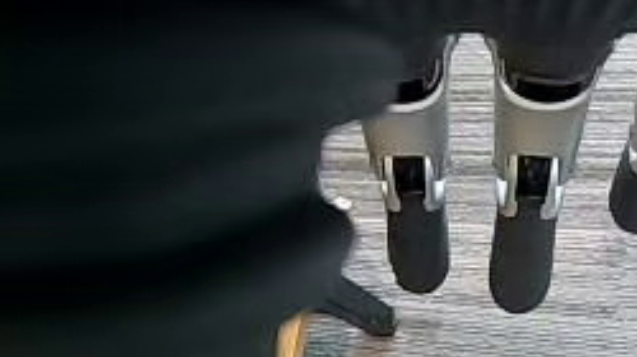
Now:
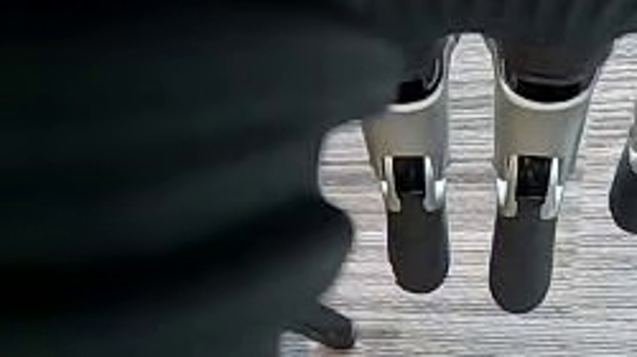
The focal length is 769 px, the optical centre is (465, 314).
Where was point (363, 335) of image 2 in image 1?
[404, 324]
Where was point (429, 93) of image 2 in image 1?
on the gripper
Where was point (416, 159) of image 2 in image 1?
on the gripper
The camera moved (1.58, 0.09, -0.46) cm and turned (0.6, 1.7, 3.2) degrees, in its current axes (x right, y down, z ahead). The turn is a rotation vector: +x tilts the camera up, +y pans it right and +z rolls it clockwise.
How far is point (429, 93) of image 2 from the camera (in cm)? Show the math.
Match in image 1: it moves with the camera, so can't triangulate
Depth by eye ≈ 11.8 cm
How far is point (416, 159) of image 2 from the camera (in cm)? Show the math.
Match in image 1: it moves with the camera, so can't triangulate
Depth by eye ≈ 13.3 cm
